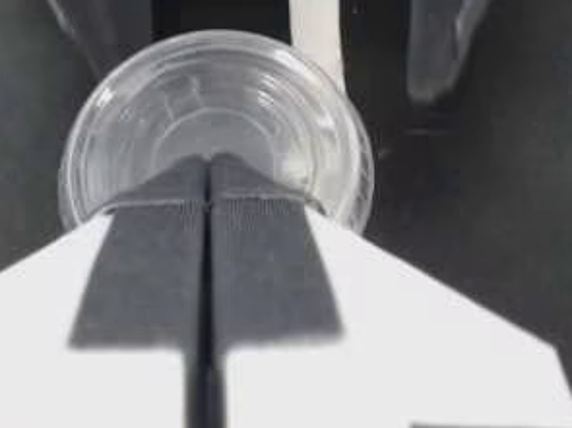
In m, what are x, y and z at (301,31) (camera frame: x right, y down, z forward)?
(0.003, -0.032, 0.215)

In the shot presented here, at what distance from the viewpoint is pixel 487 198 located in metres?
0.20

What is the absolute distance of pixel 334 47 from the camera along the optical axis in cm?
21.4

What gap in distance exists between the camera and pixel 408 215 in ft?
0.67

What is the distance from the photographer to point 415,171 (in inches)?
8.11

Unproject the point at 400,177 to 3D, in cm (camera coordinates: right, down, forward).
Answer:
(1.9, -0.6, 20.6)

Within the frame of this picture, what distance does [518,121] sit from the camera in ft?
0.68

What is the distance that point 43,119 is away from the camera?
0.21m

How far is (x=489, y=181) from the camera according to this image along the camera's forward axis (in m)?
0.20

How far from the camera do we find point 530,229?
0.661 feet

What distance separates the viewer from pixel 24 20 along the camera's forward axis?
22.1 centimetres

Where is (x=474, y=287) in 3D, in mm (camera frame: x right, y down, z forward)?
(30, 12, 199)
